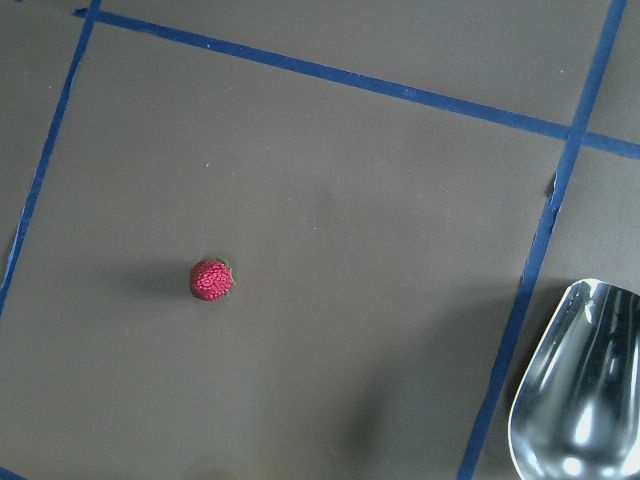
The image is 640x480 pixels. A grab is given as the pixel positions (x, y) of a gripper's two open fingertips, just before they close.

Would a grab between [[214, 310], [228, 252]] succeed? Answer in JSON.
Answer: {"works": true}

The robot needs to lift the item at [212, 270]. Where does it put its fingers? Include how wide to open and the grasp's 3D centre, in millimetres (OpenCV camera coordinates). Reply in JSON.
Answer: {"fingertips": [[184, 280], [245, 279]], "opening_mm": 50, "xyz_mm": [-84, 32, 362]}

